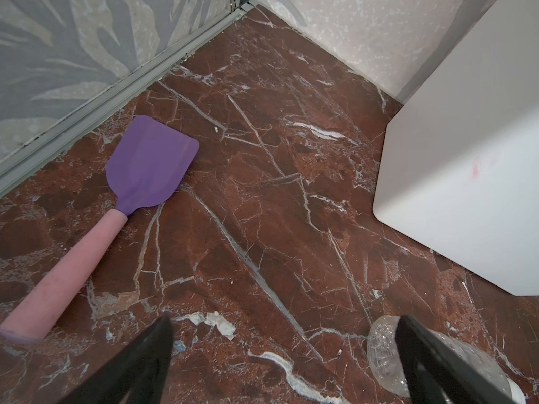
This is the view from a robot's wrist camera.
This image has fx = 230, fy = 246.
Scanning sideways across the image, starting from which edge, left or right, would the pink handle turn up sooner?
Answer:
left
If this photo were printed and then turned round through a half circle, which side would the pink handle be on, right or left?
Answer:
right
